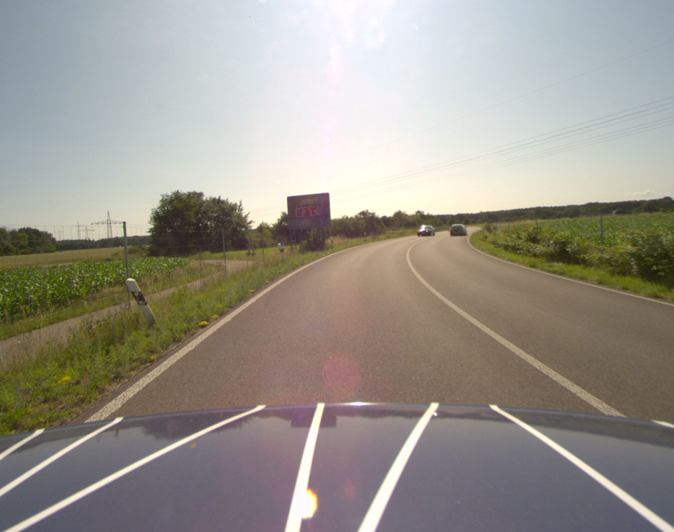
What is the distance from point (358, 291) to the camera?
9.23 metres

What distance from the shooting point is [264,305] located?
759cm

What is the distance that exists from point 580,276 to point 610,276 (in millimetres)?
855

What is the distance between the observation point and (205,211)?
45.4m

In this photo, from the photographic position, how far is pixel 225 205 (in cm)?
4764

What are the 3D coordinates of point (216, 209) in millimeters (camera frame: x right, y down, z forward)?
(-17215, -7998, 46500)

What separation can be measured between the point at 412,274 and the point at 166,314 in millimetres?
8036

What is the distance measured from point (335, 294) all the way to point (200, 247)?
4121 cm

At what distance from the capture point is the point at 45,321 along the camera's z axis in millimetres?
9697

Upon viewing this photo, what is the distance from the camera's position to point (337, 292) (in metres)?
8.99

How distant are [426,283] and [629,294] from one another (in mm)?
4753

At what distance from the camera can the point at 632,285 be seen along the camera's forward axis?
9436mm

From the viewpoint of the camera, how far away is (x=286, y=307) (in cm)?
739

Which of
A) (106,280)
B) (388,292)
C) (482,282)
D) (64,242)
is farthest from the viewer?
(106,280)

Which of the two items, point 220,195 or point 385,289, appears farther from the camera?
point 220,195

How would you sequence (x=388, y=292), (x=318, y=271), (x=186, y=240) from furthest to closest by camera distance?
1. (x=186, y=240)
2. (x=318, y=271)
3. (x=388, y=292)

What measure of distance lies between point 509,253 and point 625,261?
320 inches

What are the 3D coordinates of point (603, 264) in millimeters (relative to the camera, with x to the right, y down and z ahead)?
(7927, -69, 10464)

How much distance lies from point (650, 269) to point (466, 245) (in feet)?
57.2

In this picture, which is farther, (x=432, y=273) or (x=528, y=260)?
(x=528, y=260)

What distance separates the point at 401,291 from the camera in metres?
9.00

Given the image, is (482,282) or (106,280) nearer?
(482,282)

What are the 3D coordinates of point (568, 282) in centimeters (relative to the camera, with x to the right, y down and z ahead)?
(689, 46, 1047)
